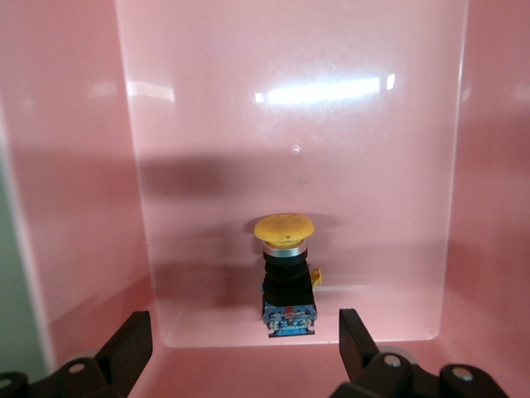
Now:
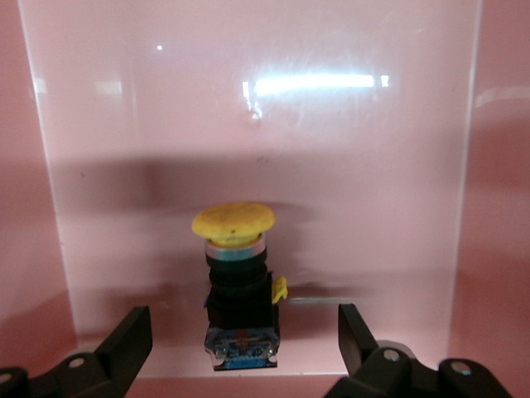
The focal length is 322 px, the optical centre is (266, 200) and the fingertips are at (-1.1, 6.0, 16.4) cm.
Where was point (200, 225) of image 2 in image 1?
[263, 232]
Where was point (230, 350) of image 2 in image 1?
[281, 322]
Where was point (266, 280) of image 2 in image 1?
[306, 271]
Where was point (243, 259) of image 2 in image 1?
[291, 256]
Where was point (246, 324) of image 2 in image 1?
[293, 302]
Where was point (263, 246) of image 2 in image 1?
[305, 247]
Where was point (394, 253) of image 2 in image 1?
[400, 247]
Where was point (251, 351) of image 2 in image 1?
[296, 323]
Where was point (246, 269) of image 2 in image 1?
[293, 263]
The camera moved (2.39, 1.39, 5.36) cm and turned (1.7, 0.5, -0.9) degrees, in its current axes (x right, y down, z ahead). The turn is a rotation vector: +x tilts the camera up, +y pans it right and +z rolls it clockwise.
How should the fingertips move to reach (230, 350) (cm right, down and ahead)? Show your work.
Same point in image 1: (281, 322)
Lens distortion: small
Corrected for the turn = (281, 322) rotated by (-1.7, -0.5, 0.9) degrees = (276, 333)
Disparity in x = 276 − 230 = 46 px
Pixels from centre = 276 − 266 = 10 px
Depth = (focal length × move right − pixels from centre × move ahead) ÷ disparity = (322 × 2.39 − 10 × 5.36) ÷ 46 = (769.58 − 53.6) ÷ 46 = 715.98 ÷ 46 = 15.6 cm
Right of the camera = (x − centre x) × depth ÷ focal length = (230 − 266) × 15.6 ÷ 322 = -1.7 cm
Down from the camera = (y − centre y) × depth ÷ focal length = (350 − 200) × 15.6 ÷ 322 = 7.3 cm
Offset = (right, down, depth) − fingertips = (-1.7, 7.3, 15.6) − (-1.1, 6.0, 16.4) = (-0.6, 1.3, -0.8) cm
If I closed now, would that point be between the fingertips? maybe
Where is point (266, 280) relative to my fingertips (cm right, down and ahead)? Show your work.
Same point in image 1: (306, 271)
Lens distortion: small
Corrected for the turn = (306, 271) rotated by (-1.7, -0.5, 0.9) degrees = (302, 282)
Disparity in x = 302 − 266 = 36 px
Pixels from centre = 302 − 266 = 36 px
Depth = (focal length × move right − pixels from centre × move ahead) ÷ disparity = (322 × 2.39 − 36 × 5.36) ÷ 36 = (769.58 − 192.96) ÷ 36 = 576.62 ÷ 36 = 16.0 cm
Right of the camera = (x − centre x) × depth ÷ focal length = (266 − 266) × 16.0 ÷ 322 = 0.0 cm
Down from the camera = (y − centre y) × depth ÷ focal length = (280 − 200) × 16.0 ÷ 322 = 4.0 cm
Offset = (right, down, depth) − fingertips = (0.0, 4.0, 16.0) − (-1.1, 6.0, 16.4) = (1.1, -2.0, -0.4) cm
If I closed now, would that point be between the fingertips? no
